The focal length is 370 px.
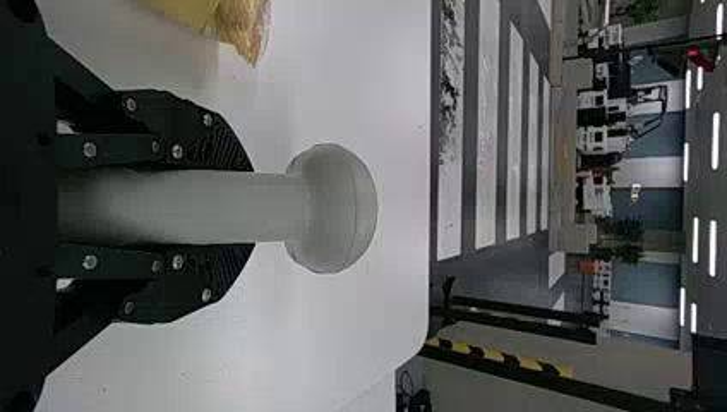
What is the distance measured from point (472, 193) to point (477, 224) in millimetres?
286

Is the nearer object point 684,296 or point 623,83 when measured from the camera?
point 623,83

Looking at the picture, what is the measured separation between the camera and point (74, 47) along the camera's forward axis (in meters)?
0.195

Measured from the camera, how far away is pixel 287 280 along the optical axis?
1.057ft

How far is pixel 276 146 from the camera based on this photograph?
30.9 cm

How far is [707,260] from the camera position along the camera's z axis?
8493 mm

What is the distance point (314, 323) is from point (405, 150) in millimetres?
247

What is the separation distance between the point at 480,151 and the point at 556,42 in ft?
12.625

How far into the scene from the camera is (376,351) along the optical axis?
0.441m

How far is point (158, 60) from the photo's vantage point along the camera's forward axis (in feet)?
0.755

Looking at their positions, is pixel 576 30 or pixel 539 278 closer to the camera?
pixel 539 278

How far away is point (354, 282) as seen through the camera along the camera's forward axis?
0.401 m

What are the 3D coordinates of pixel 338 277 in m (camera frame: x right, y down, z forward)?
(-0.031, 0.074, 0.379)

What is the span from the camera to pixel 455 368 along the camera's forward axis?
219.3 centimetres

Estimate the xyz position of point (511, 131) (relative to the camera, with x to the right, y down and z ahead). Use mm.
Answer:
(1472, -755, 3840)

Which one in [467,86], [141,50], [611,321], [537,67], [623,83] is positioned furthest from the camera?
[611,321]

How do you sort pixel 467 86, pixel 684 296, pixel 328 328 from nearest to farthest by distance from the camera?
pixel 328 328 < pixel 467 86 < pixel 684 296

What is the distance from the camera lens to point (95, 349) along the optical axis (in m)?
0.206

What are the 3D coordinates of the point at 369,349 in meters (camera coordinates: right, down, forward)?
(0.000, 0.168, 0.430)

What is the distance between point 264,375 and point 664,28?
14796 millimetres

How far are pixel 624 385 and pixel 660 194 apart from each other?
1279.5 centimetres

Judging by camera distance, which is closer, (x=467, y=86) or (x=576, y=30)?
(x=467, y=86)

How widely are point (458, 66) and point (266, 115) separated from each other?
2.591m
